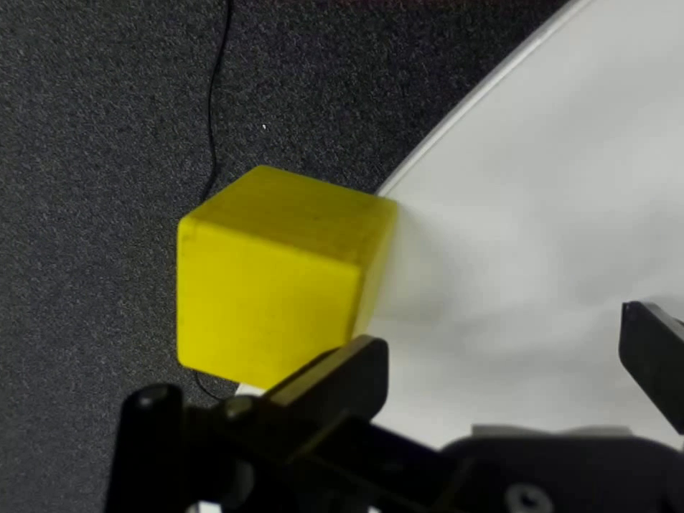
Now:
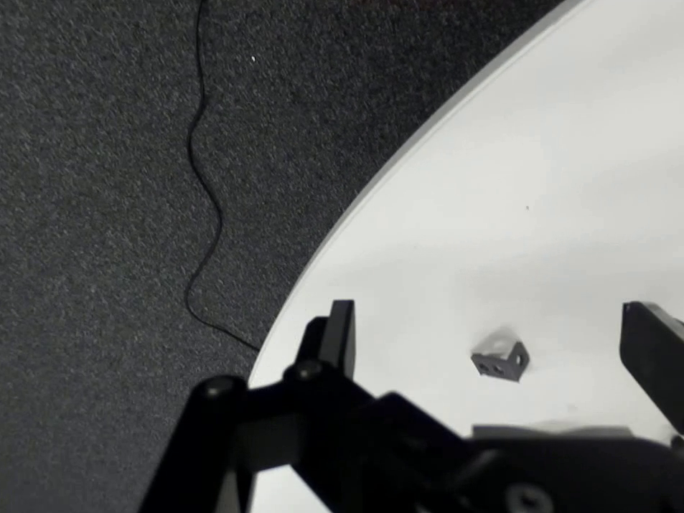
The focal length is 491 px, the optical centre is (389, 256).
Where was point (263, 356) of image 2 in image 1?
hidden
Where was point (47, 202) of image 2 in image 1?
[62, 271]
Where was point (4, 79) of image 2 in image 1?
[27, 153]
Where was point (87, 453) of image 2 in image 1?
out of view
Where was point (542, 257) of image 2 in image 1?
[551, 350]
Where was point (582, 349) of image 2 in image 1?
hidden
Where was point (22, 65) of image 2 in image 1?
[44, 139]
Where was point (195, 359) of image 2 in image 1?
hidden
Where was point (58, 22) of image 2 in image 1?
[79, 98]
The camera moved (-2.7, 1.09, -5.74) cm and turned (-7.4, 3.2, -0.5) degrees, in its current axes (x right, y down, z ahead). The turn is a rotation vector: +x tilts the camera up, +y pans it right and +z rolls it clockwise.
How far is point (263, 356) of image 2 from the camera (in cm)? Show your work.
In image 1: hidden, so can't triangulate
Estimated depth ~ 31.2 cm
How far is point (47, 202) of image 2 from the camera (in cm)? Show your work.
In image 1: (62, 271)
Lens distortion: small
Corrected for the turn = (62, 271) rotated by (7.4, -3.2, 0.5) degrees = (19, 204)
Disparity in x = 19 - 47 = -28 px
Pixels from centre = 19 - 389 = -370 px
Depth = (focal length * move right - pixels from centre * move ahead) / disparity = (491 * (-2.7) - (-370) * (-5.74)) / (-28) = (-1325.7 - 2123.8) / (-28) = -3449.5 / (-28) = 123.2 cm
